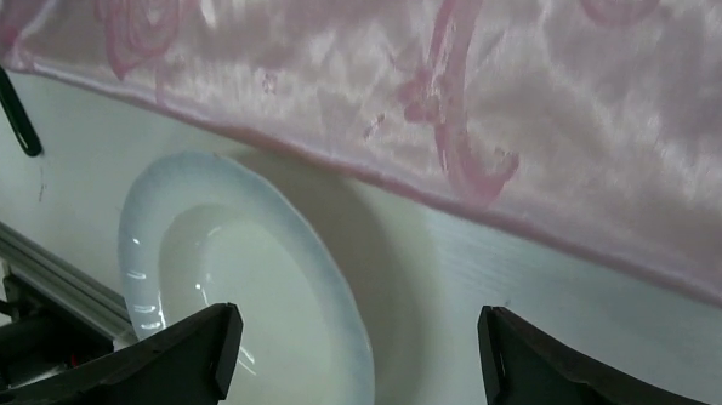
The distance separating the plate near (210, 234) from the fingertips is 18.9 cm.
